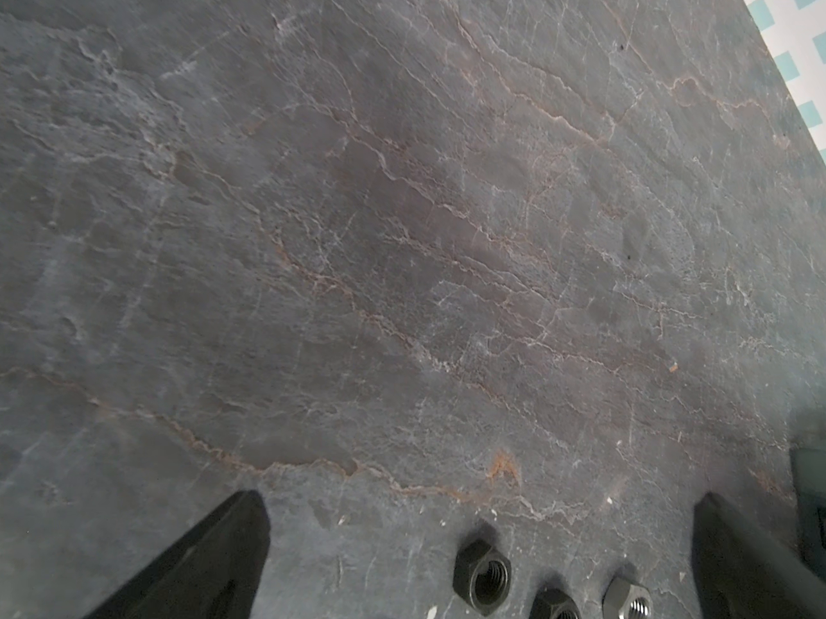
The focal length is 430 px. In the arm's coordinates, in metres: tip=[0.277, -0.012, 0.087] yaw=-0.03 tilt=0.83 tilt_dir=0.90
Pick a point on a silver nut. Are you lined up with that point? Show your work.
Silver nut: pixel (627, 608)
Spot straight below the gripper: (351, 453)
Offset right in the image: about 0.136 m
Offset up in the image: about -0.081 m
Image right, in the arm's axes = (cos(yaw), sin(yaw)) = (cos(-0.03), sin(-0.03)) = (1.000, -0.030)
Image up, in the arm's axes = (-sin(yaw), cos(yaw)) = (0.030, 1.000)
Move = offset right * image right + offset up * image up = 0.136 * (1.000, -0.030) + (-0.081) * (0.030, 1.000) = (0.134, -0.085) m
Goal = tip + move = (0.277, -0.012) + (0.134, -0.085) = (0.411, -0.097) m
Length of the move = sqrt(0.134^2 + (-0.085)^2) = 0.159 m
Lined up (within 0.02 m)? 0.159 >= 0.02, so no
